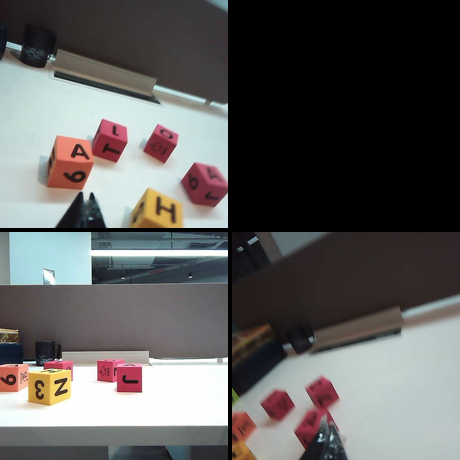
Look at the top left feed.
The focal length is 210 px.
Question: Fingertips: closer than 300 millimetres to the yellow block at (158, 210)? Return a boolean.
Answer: True

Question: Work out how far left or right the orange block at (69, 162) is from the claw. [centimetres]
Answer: 4.0 centimetres left.

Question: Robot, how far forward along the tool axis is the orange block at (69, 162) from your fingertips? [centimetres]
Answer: 14.9 centimetres.

